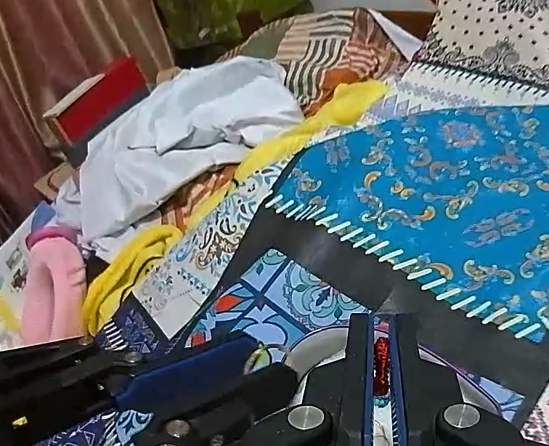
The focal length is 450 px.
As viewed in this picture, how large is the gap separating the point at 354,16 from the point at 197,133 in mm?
495

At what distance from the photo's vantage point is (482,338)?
0.210 meters

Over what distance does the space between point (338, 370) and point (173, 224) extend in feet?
1.944

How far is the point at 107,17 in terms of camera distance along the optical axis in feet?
5.150

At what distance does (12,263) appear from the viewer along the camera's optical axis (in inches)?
31.98

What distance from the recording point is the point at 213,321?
28.0 centimetres

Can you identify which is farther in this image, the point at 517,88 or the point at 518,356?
the point at 517,88

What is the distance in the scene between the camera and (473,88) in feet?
1.565

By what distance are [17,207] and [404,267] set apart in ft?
5.465

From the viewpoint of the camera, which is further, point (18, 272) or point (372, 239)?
point (18, 272)

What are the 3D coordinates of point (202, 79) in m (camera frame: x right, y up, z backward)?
(-0.159, 0.295, -0.902)

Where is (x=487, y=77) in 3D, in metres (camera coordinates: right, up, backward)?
(0.248, 0.176, -0.471)

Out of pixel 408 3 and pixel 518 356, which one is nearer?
pixel 518 356

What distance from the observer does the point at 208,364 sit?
0.164 meters

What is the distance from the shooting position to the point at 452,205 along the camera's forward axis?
27.4 centimetres

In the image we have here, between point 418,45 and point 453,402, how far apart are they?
940 millimetres

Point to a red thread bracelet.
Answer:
[383,364]

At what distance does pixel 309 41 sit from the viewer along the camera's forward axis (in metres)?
1.006
